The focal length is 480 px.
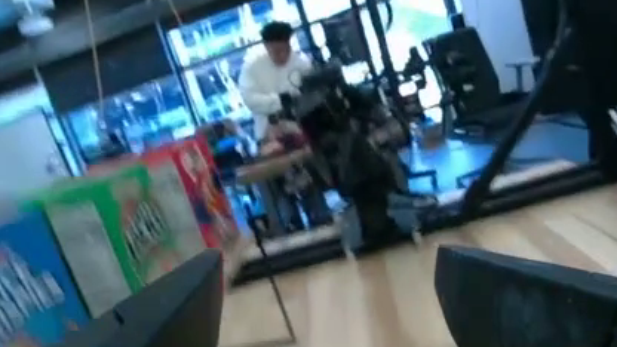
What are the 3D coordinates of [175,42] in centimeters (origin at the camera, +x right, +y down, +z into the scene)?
(-125.6, -123.6, 449.7)

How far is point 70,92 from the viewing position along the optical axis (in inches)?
178.98

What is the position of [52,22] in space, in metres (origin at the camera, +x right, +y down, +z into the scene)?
(-2.476, -1.456, 4.528)

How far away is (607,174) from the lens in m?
0.769

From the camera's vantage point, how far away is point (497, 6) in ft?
12.903

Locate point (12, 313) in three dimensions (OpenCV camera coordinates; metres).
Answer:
(-0.133, 0.063, 0.205)

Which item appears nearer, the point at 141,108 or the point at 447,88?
the point at 447,88

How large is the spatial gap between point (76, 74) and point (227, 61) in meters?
1.496

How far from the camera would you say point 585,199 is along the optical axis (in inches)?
29.05

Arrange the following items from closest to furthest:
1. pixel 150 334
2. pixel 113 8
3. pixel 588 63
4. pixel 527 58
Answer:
pixel 150 334 < pixel 588 63 < pixel 527 58 < pixel 113 8

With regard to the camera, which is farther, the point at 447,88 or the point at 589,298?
the point at 447,88

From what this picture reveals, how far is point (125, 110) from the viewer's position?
14.846ft

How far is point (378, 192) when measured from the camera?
0.776m

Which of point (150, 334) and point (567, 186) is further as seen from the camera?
point (567, 186)

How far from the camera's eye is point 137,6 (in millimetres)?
4485

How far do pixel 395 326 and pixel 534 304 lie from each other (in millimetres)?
501

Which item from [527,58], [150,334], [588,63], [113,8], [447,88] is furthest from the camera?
[113,8]

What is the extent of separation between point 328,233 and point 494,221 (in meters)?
0.297

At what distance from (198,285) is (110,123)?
4.854 meters

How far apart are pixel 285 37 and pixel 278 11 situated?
183.0 centimetres

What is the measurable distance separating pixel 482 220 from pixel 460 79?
2802 mm

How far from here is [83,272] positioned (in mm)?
323

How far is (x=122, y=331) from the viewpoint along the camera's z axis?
0.065 meters
